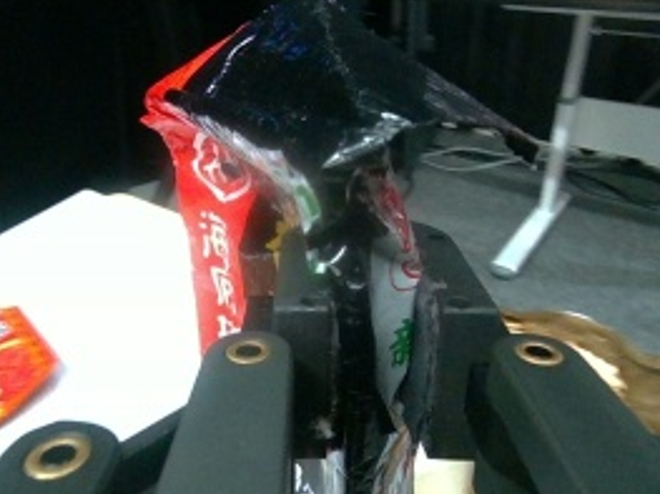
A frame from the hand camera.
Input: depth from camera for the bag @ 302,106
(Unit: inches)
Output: 3.5 in.
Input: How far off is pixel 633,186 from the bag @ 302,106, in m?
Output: 2.068 m.
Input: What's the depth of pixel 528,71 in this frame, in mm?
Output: 2035 mm.
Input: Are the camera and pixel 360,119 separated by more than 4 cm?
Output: Yep.
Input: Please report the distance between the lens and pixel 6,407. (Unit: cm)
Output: 43.6 cm.
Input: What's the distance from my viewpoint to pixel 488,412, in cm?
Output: 7.9 cm.
